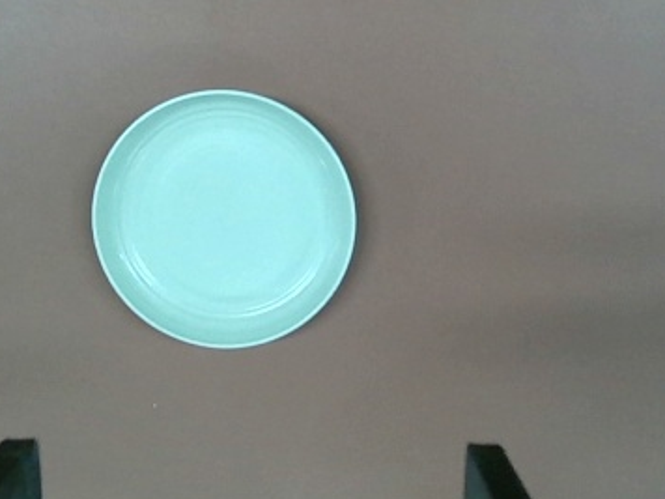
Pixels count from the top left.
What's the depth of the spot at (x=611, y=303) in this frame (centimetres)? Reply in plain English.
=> The spot at (x=611, y=303) has a depth from the camera of 58.6 cm.
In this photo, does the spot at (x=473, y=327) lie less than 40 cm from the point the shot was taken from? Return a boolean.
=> false
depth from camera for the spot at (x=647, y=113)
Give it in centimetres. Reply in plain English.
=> The depth of the spot at (x=647, y=113) is 54.9 cm.
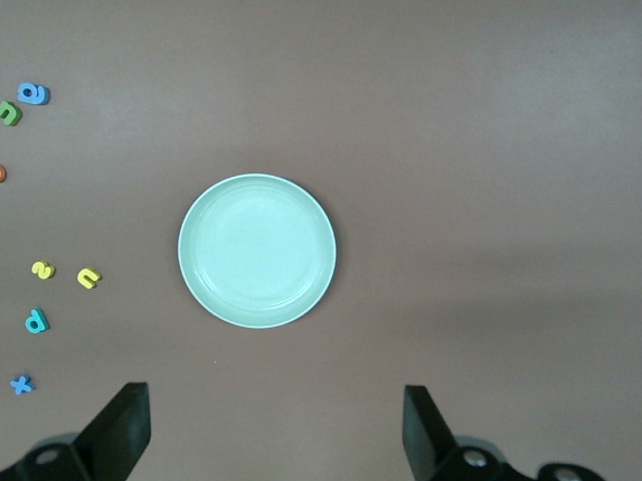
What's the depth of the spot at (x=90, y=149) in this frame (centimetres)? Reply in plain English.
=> The spot at (x=90, y=149) has a depth from the camera of 54.6 cm.
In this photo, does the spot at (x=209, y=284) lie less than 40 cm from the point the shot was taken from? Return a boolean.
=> false
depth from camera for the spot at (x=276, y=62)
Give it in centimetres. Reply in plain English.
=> The depth of the spot at (x=276, y=62) is 52.7 cm.
